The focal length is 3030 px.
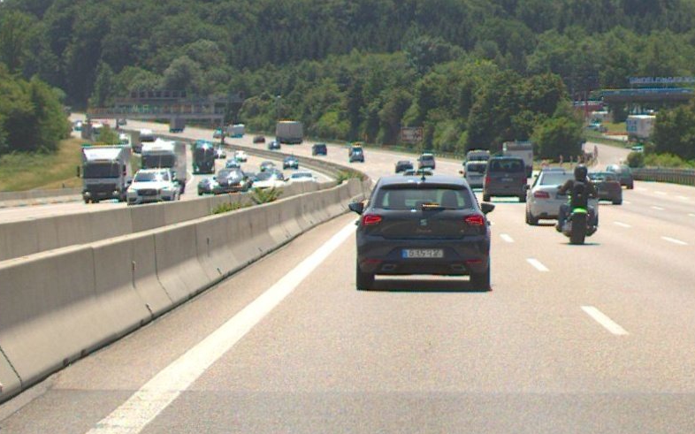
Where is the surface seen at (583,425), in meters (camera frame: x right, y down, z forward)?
(1.42, 1.25, 18.23)

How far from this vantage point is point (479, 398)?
2040 cm

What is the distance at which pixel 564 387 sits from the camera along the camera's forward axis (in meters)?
21.2

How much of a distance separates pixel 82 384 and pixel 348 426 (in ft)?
11.7

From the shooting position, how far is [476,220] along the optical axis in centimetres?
3638

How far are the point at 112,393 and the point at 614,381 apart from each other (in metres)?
3.82

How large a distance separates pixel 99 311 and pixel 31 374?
466 cm

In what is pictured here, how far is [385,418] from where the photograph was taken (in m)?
18.7

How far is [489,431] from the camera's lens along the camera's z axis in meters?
17.9

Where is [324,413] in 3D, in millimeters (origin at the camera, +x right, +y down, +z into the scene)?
(-139, 1220, 18991)

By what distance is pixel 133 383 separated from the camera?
21.4 meters

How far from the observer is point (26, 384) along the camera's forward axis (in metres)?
19.1

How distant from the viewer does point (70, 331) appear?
22.5 meters

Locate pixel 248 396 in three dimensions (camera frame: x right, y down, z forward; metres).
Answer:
(-0.67, 1.20, 20.47)

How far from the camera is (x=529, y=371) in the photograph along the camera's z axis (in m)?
22.9
